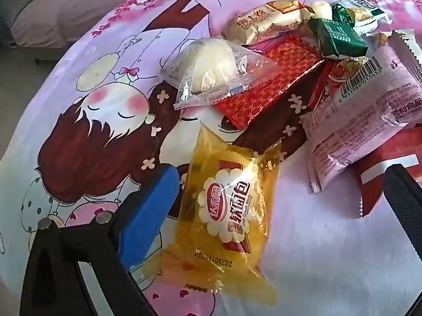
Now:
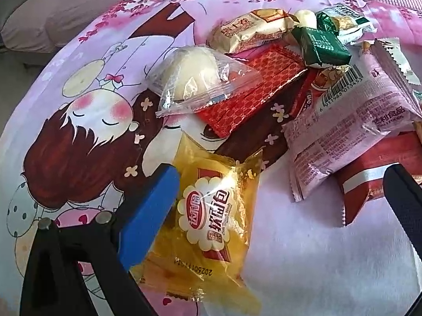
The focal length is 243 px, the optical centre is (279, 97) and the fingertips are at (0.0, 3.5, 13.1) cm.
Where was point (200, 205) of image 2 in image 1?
[221, 197]
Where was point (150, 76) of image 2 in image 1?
[166, 68]
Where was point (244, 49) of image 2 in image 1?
[260, 40]
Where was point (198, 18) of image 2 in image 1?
[213, 10]
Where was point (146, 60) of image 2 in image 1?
[161, 53]
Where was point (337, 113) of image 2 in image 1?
[357, 105]
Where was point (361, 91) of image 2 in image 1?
[380, 82]
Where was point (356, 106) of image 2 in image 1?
[375, 98]
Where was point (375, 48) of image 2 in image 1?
[393, 40]
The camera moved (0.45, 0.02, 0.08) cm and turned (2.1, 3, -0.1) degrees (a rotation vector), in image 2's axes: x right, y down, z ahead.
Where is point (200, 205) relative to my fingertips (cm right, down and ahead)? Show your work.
In image 1: (221, 197)
Lens distortion: too large to triangulate
Depth by eye ~ 11.2 cm
Right of the camera ~ -4.1 cm
Down from the camera ~ 5.6 cm
Offset = (right, down, depth) - fingertips = (-4.1, 5.6, 11.2) - (0.0, 3.5, 13.1) = (-4.1, 2.1, -1.9) cm
If I closed now, would that point be between the fingertips? maybe
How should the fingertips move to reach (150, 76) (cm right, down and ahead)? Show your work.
In image 1: (166, 68)
Lens distortion: too large to triangulate
Depth by eye ~ 23.1 cm
Right of the camera ~ -13.7 cm
Down from the camera ~ -2.2 cm
Offset = (right, down, depth) - fingertips = (-13.7, -2.2, 23.1) - (0.0, 3.5, 13.1) = (-13.7, -5.7, 10.0) cm
If I closed now, would that point be between the fingertips? no
